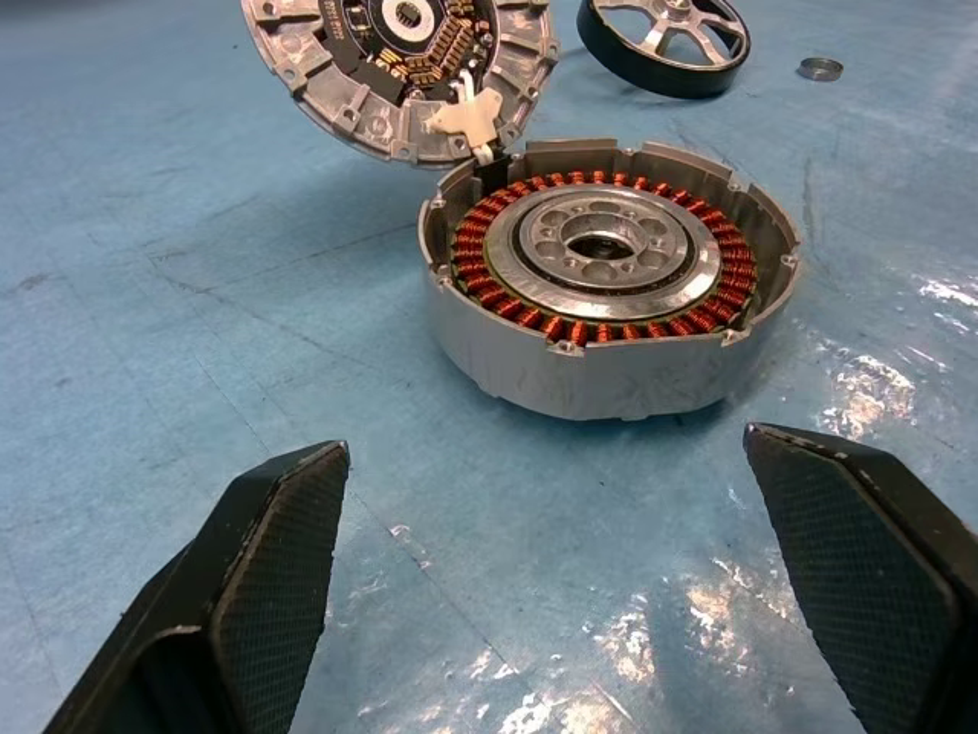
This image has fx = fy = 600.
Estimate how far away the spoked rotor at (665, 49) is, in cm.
29.6
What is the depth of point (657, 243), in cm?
15.2
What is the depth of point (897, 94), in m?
0.280
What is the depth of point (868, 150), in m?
0.243
